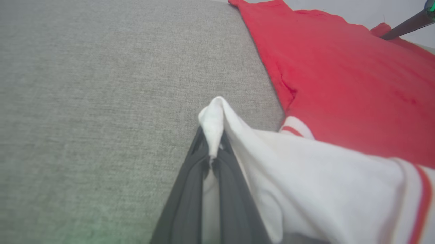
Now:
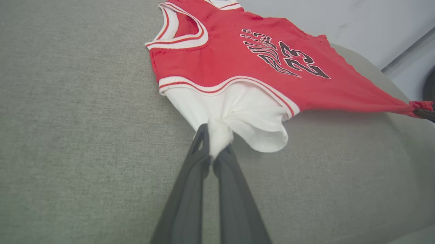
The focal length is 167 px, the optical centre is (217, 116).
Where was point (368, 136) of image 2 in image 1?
out of view
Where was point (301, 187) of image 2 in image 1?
out of view
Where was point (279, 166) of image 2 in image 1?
out of view
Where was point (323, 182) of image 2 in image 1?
out of view
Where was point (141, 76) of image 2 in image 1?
[171, 157]
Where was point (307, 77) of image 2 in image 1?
out of view
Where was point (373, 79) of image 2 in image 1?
out of view
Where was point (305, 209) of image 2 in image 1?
out of view
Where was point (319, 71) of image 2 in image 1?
out of view
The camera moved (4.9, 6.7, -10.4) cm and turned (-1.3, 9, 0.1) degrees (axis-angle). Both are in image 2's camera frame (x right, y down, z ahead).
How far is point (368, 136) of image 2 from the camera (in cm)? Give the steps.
Same point in image 1: out of view, so can't triangulate
Estimated depth ~ 26.5 cm
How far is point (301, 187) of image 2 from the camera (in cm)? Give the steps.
Same point in image 1: out of view, so can't triangulate
Estimated depth ~ 18.1 cm
